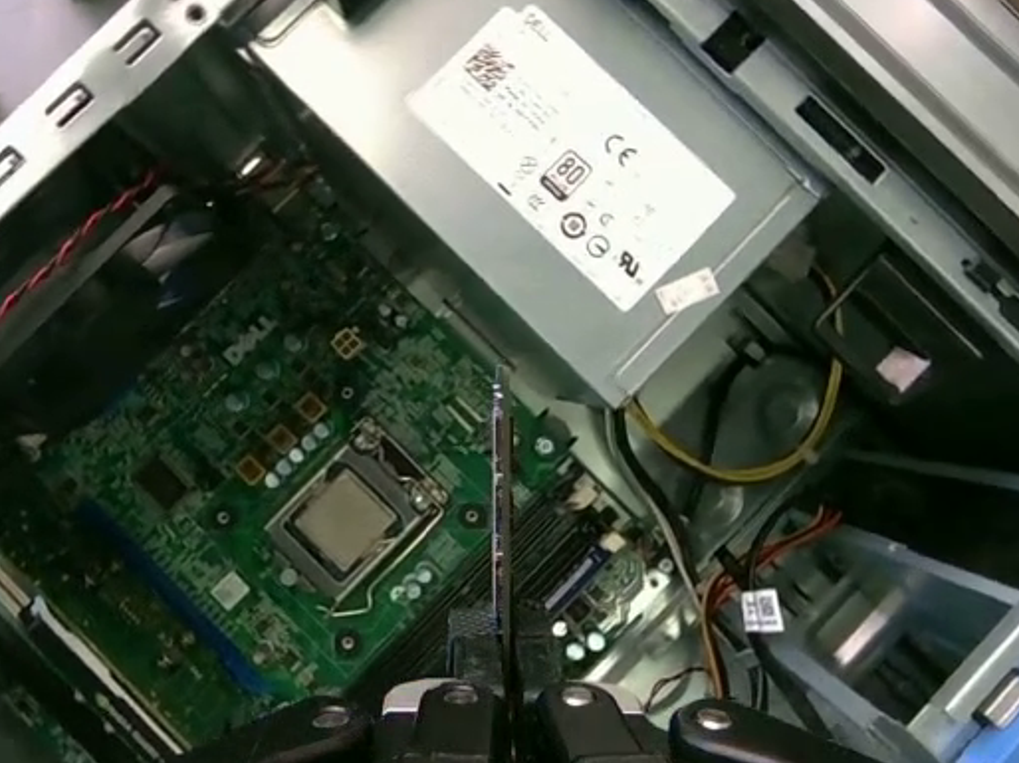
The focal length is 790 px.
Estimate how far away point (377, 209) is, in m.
0.271
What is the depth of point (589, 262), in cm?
20.0
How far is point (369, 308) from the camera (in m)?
0.341
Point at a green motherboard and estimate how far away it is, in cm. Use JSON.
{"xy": [270, 504], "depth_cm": 33.4}
